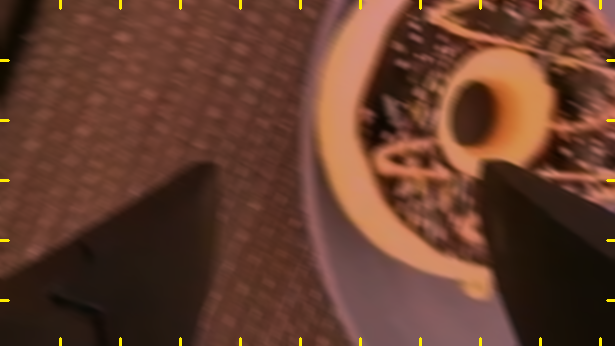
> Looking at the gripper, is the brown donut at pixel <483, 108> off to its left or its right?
right
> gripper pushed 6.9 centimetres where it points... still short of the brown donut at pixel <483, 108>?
no
